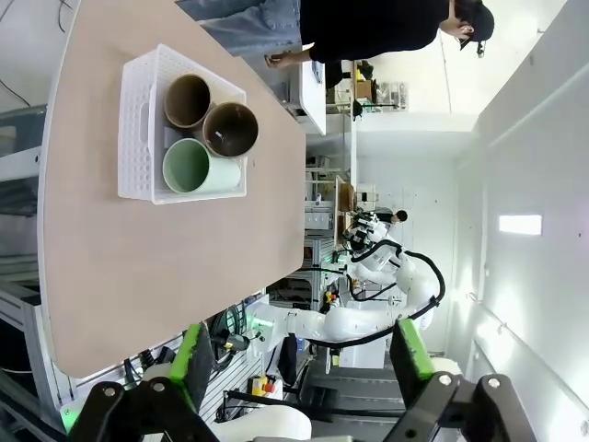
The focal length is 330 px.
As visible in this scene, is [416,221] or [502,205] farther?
[416,221]

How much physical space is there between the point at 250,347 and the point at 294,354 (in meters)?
1.337

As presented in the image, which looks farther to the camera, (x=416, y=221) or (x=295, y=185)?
(x=416, y=221)

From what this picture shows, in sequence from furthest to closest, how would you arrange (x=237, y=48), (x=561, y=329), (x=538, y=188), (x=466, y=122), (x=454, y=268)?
(x=454, y=268) → (x=466, y=122) → (x=538, y=188) → (x=561, y=329) → (x=237, y=48)

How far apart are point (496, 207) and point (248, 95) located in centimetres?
375.3

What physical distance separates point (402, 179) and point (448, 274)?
1657 mm

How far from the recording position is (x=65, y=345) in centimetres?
31.5

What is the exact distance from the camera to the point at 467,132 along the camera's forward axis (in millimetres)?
4245

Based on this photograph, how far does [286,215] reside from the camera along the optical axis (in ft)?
3.703

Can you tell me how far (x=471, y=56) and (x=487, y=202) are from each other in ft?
7.038

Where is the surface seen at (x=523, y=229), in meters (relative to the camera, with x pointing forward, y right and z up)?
(2.825, 2.321, -0.040)

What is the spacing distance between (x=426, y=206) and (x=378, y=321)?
4.130 meters

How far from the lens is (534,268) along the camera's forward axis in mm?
2546

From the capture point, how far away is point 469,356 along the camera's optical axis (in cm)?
379.9

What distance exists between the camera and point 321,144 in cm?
451.2

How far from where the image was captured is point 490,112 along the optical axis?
3.637 metres

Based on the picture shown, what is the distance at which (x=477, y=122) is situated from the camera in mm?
4167

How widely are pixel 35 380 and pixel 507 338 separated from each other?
3734 mm

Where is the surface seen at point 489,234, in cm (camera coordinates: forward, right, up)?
(372.8, 246.8, -10.8)

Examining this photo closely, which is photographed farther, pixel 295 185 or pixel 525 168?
pixel 525 168

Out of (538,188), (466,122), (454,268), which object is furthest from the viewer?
(454,268)

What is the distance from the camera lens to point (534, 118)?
2559mm

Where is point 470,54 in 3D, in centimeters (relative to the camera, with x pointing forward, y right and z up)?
(392.4, 256.8, 248.5)
